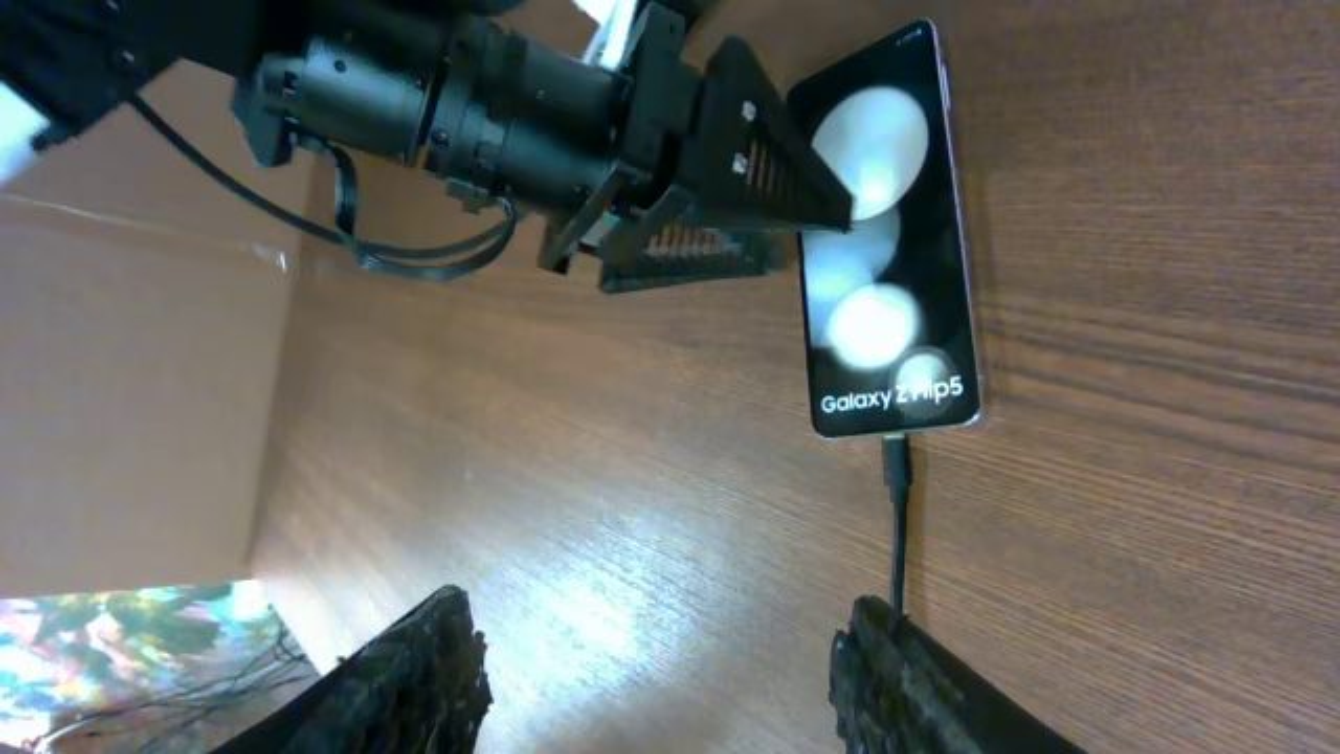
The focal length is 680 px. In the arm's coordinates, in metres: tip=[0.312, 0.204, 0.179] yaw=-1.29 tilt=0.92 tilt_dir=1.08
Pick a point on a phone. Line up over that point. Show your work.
Phone: at (890, 344)
Going straight down, the gripper lands at: (1049, 543)
Gap right in the picture ≈ -0.050 m
Gap up in the picture ≈ 0.075 m
Picture right, in the arm's axes = (cos(yaw), sin(yaw)) = (cos(-1.29), sin(-1.29)) = (0.277, -0.961)
Picture up, in the arm's axes = (-sin(yaw), cos(yaw)) = (0.961, 0.277)
Move = gap right * picture right + gap up * picture up = -0.050 * (0.277, -0.961) + 0.075 * (0.961, 0.277) = (0.058, 0.069) m
Goal = tip + move = (0.312, 0.204) + (0.058, 0.069) = (0.370, 0.273) m
Distance to move = sqrt(0.058^2 + 0.069^2) = 0.090 m
Lined up already (within 0.02 m)? 0.090 >= 0.02, so no
